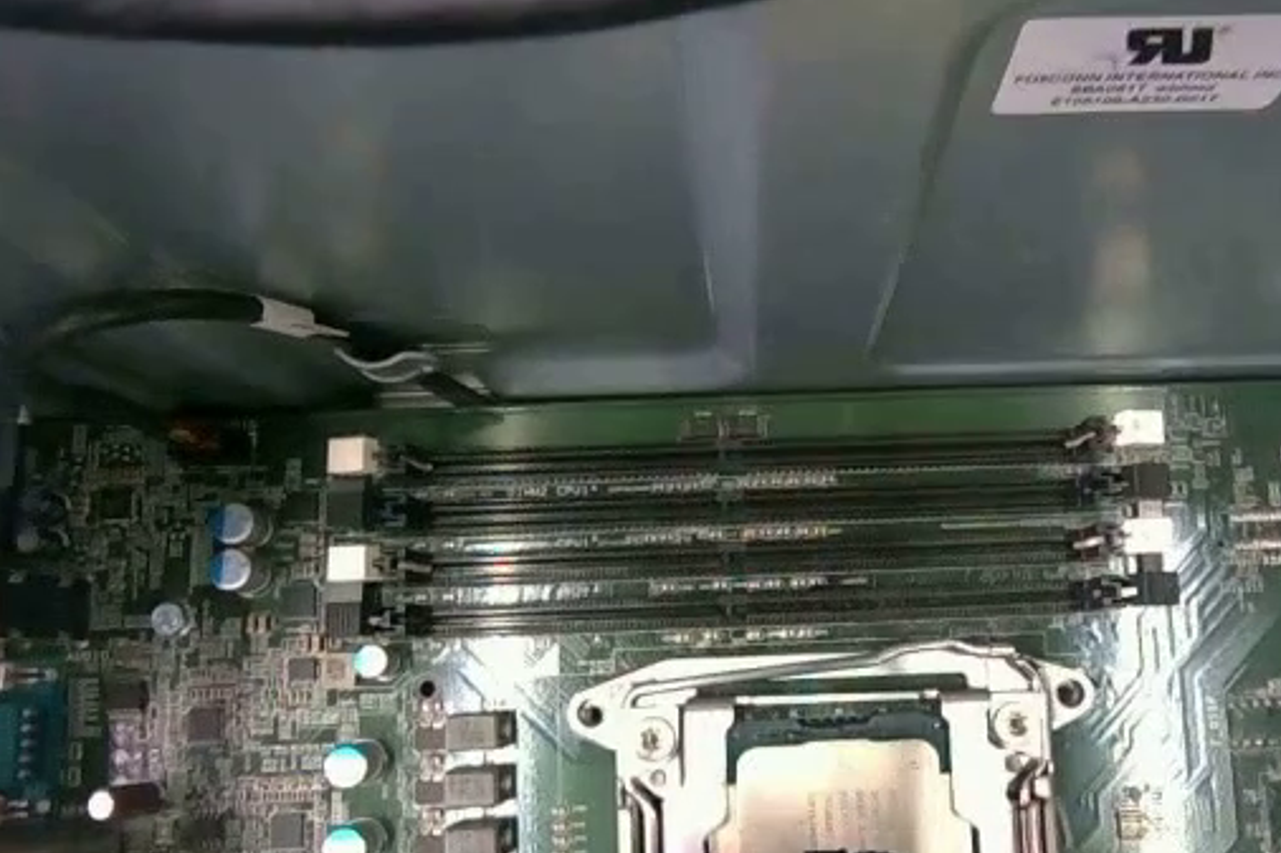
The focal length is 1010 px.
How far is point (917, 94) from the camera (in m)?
0.10
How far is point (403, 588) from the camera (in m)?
0.19
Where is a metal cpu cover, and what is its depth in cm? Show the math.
Pixel: (715, 846)
Edge pixels: (624, 815), (1052, 822)
Apparent size = √((1052 − 624)² + (822 − 815)²) = 428 px
Real size ≈ 8.1 cm
Depth = focal length × real size ÷ apparent size = 1010 × 8.1 ÷ 428 = 19.1 cm
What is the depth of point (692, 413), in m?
0.20
